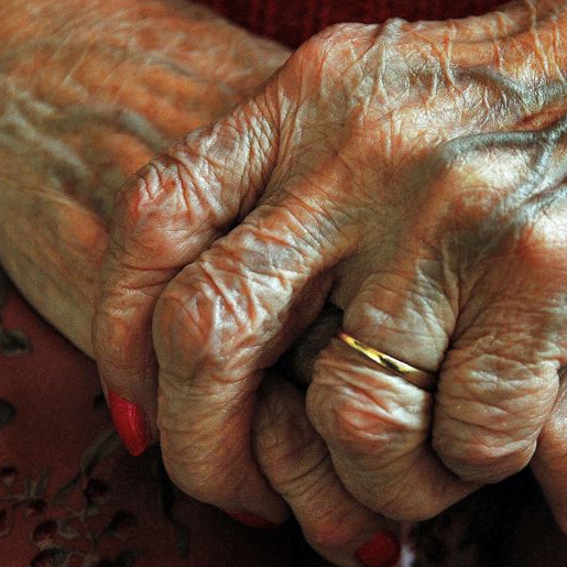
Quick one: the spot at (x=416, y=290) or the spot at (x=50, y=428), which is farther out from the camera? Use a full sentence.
For the spot at (x=50, y=428) versus the spot at (x=416, y=290), the deeper object is the spot at (x=50, y=428).
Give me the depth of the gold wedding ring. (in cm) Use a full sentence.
The estimated depth of the gold wedding ring from the camera is 24.6 cm.
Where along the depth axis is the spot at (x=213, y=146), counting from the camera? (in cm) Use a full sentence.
The distance between the camera and the spot at (x=213, y=146) comes out to 26.1 cm.
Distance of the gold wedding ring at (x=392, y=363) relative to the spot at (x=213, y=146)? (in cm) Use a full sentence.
As the crow flies, the spot at (x=213, y=146) to the gold wedding ring at (x=392, y=363) is 5.2 cm.
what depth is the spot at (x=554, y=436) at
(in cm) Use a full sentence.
The distance between the camera and the spot at (x=554, y=436) comes out to 26.1 cm.
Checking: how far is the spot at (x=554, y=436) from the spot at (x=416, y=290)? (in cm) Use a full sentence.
Taking depth into account, the spot at (x=554, y=436) and the spot at (x=416, y=290) are 3.9 cm apart.
